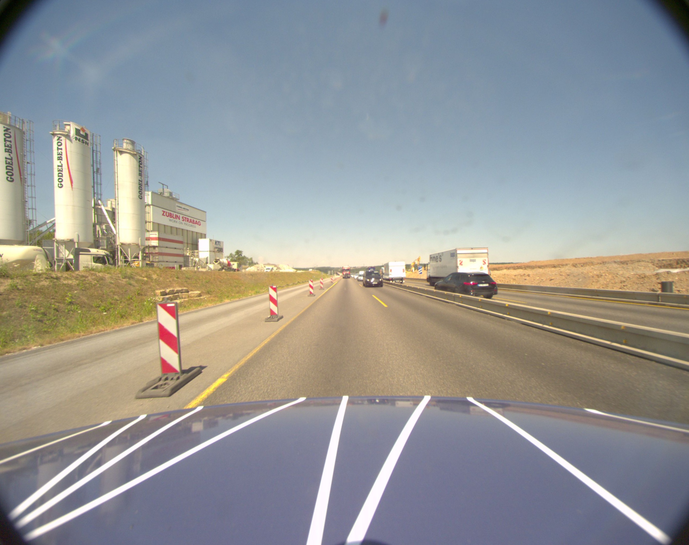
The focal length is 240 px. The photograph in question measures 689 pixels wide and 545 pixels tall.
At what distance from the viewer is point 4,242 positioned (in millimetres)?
25463

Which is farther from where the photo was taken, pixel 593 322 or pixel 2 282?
pixel 2 282

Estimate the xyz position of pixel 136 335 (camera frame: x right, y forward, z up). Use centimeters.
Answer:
(-648, 748, -185)

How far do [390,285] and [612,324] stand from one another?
1956 cm

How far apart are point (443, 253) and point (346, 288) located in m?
10.0

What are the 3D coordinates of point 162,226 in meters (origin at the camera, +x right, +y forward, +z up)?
(-36.06, 47.45, 9.62)

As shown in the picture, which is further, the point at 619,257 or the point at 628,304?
the point at 619,257

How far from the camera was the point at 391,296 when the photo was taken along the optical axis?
16802 millimetres

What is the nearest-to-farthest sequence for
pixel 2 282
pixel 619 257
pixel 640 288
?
pixel 2 282 < pixel 640 288 < pixel 619 257

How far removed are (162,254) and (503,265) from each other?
76.8 m

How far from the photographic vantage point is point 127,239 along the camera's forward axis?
30.7 m

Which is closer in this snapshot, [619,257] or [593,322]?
[593,322]

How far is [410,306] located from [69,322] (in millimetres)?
14160

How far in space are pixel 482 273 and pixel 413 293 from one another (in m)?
5.70

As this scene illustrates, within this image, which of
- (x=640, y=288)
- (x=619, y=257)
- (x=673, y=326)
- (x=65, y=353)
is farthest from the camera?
(x=619, y=257)

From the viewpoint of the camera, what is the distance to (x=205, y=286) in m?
20.9

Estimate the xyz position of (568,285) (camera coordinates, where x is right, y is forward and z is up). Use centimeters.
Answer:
(1681, 1829, -75)

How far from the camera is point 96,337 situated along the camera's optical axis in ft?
25.2

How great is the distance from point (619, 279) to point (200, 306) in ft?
88.5

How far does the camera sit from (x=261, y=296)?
19.7 m

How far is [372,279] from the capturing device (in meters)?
27.6

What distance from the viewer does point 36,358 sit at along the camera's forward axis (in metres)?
5.52

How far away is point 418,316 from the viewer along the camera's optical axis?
356 inches
